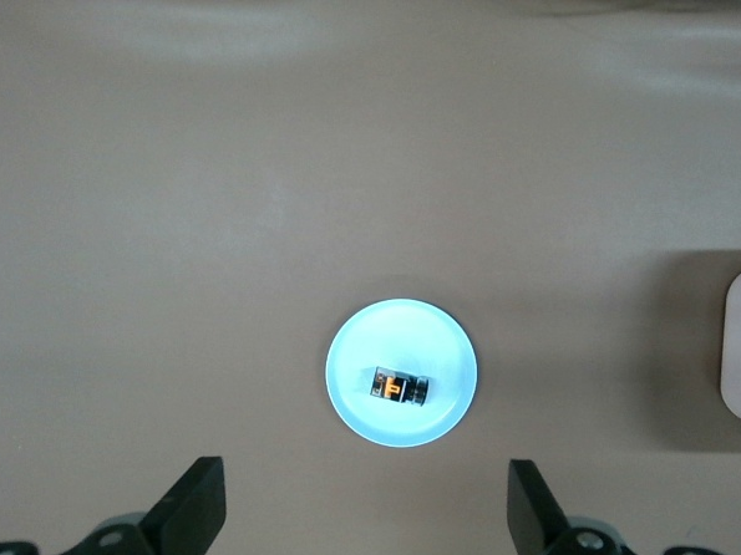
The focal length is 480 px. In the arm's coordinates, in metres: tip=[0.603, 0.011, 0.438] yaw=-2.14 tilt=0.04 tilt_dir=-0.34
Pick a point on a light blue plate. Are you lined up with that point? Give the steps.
Light blue plate: at (401, 335)
Where the gripper would land: (391, 335)
Gap right in the image ≈ 0.012 m
Gap up in the image ≈ 0.000 m
Image right, in the arm's axes = (cos(yaw), sin(yaw)) = (cos(-2.14), sin(-2.14)) = (-0.539, -0.842)
Image up, in the arm's axes = (-sin(yaw), cos(yaw)) = (0.842, -0.539)
Move = gap right * image right + gap up * image up = 0.012 * (-0.539, -0.842) + 0.000 * (0.842, -0.539) = (-0.006, -0.010) m
New position = tip + move = (0.603, 0.011) + (-0.006, -0.010) = (0.597, 0.001) m
Distance to move = sqrt((-0.006)^2 + (-0.010)^2) = 0.012 m
Lined up (within 0.02 m)? 0.012 < 0.02, so yes
